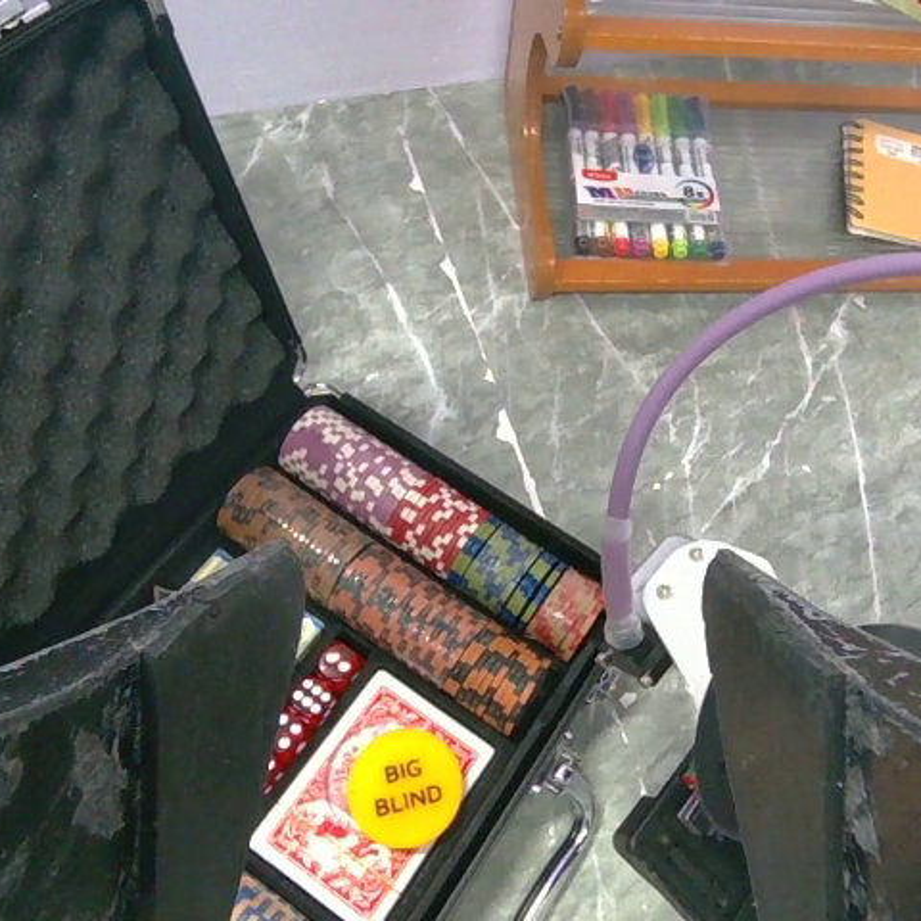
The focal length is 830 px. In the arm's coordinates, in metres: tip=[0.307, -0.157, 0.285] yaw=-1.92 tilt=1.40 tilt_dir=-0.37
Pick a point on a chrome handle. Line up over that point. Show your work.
Chrome handle: pixel (563, 781)
Going straight down, the gripper lands at: (444, 776)
Gap right in the picture ≈ 0.052 m
Gap up in the picture ≈ 0.000 m
Picture right, in the arm's axes = (cos(yaw), sin(yaw)) = (cos(-1.92), sin(-1.92)) = (-0.342, -0.940)
Picture up, in the arm's axes = (-sin(yaw), cos(yaw)) = (0.940, -0.342)
Move = gap right × picture right + gap up × picture up = 0.052 × (-0.342, -0.940) + 0.000 × (0.940, -0.342) = (-0.018, -0.049) m
Goal = tip + move = (0.307, -0.157) + (-0.018, -0.049) = (0.289, -0.206) m
Length of the move = √((-0.018)² + (-0.049)²) = 0.052 m
Lined up to begin with (within 0.02 m)? 0.052 ≥ 0.02, so no
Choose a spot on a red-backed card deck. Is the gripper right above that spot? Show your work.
Red-backed card deck: pixel (354, 873)
Going straight down, the gripper lands at: (444, 776)
Gap right in the picture ≈ -0.034 m
Gap up in the picture ≈ -0.038 m
Picture right, in the arm's axes = (cos(yaw), sin(yaw)) = (cos(-1.92), sin(-1.92)) = (-0.342, -0.940)
Picture up, in the arm's axes = (-sin(yaw), cos(yaw)) = (0.940, -0.342)
Move = gap right × picture right + gap up × picture up = -0.034 × (-0.342, -0.940) + (-0.038) × (0.940, -0.342) = (-0.024, 0.045) m
Goal = tip + move = (0.307, -0.157) + (-0.024, 0.045) = (0.283, -0.112) m
Length of the move = √((-0.024)² + 0.045²) = 0.051 m
Lined up (within 0.02 m)? 0.051 ≥ 0.02, so no
